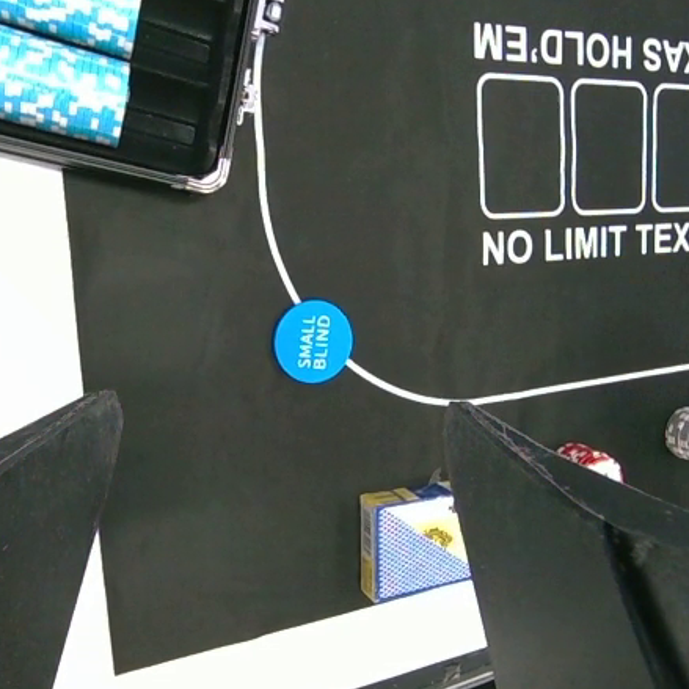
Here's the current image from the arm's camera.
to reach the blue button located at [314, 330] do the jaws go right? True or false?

true

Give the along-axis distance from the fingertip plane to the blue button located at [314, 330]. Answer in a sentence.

Depth-wise, along the approach, the blue button located at [314, 330] lies in front of the fingers by 16.0 centimeters.

